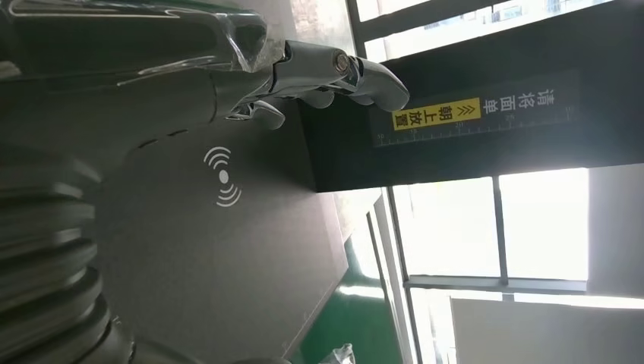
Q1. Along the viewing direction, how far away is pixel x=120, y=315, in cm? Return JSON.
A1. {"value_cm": 16.6}

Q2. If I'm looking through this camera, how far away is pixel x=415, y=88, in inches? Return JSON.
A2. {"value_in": 10.3}

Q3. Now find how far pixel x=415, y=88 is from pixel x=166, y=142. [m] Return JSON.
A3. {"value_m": 0.187}

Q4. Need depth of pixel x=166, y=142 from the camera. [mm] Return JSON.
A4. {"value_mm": 195}

